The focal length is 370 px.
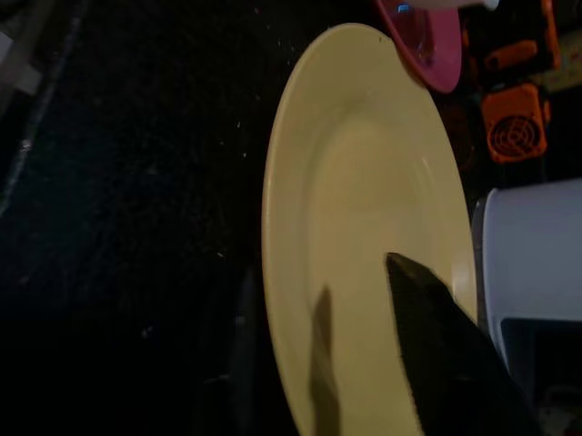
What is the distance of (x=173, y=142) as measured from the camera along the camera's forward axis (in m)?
0.111

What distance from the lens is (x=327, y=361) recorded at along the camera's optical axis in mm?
134

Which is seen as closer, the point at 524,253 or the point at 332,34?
the point at 332,34

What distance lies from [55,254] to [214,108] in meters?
0.067

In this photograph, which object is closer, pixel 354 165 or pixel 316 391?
pixel 316 391

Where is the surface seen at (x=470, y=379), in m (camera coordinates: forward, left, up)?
(0.065, -0.032, -0.030)

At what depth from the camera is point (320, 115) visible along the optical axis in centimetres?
14.7

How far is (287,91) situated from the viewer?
122 mm

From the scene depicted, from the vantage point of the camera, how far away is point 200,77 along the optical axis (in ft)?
0.397

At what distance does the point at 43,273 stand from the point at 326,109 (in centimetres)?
11.4

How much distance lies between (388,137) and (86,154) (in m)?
0.162

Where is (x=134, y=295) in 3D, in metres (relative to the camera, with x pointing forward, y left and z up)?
(0.095, 0.041, -0.022)

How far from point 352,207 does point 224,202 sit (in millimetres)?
72

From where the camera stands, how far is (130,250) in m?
0.096

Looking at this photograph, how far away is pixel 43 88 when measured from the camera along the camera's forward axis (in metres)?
0.086

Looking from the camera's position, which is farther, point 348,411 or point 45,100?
point 348,411

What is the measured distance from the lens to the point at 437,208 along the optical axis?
0.245 meters

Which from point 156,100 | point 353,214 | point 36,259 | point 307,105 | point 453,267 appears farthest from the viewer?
point 453,267

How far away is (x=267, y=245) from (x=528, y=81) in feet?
1.463

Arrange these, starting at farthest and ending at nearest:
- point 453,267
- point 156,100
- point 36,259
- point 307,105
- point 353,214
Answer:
point 453,267 → point 353,214 → point 307,105 → point 156,100 → point 36,259

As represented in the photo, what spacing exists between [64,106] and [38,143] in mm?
11

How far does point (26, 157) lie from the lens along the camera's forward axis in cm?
8.1

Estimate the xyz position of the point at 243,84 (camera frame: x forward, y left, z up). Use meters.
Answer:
(0.135, 0.018, 0.046)
